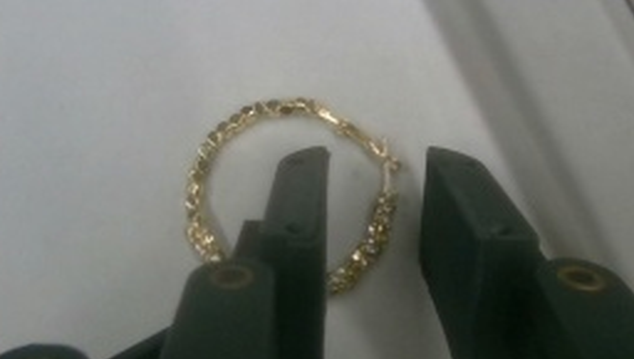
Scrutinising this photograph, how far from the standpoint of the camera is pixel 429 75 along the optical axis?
119 mm

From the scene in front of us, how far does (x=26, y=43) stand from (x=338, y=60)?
0.070 meters

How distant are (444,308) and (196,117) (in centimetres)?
6.6

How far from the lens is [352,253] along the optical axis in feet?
0.369

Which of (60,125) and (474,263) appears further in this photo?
(60,125)

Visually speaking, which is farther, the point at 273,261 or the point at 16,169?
the point at 16,169

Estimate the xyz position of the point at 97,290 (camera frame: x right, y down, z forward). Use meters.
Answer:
(-0.045, 0.023, 0.112)

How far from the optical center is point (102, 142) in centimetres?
11.7

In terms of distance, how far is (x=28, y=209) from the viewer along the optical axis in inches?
4.50

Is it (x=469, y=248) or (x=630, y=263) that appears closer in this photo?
(x=469, y=248)

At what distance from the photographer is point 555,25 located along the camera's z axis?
0.122m

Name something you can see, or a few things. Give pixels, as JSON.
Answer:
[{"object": "bracelet", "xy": [199, 186]}]

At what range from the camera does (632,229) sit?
114 mm

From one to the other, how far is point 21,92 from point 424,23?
0.300ft

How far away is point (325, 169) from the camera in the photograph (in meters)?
0.090

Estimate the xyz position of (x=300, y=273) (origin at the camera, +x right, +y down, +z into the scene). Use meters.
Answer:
(-0.002, 0.012, 0.072)

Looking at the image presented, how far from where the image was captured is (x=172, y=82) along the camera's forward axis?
0.119 metres

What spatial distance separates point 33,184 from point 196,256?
0.038 metres
